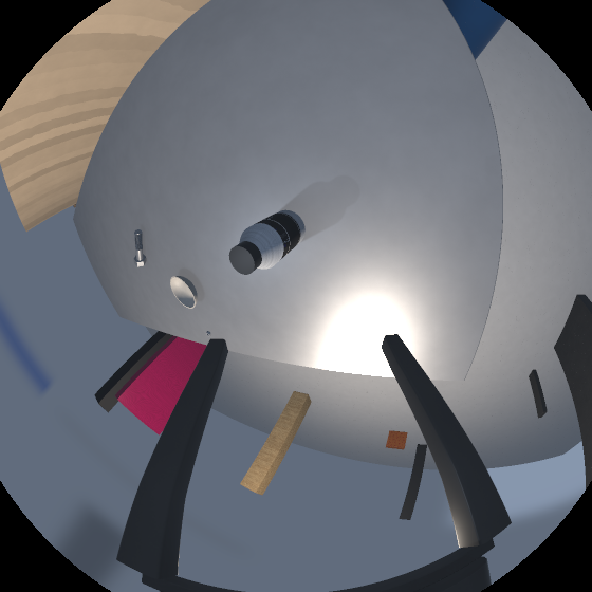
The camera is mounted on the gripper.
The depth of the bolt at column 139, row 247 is 431 mm.
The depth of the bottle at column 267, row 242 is 202 mm.
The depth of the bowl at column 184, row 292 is 460 mm.
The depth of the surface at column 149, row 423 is 1324 mm.
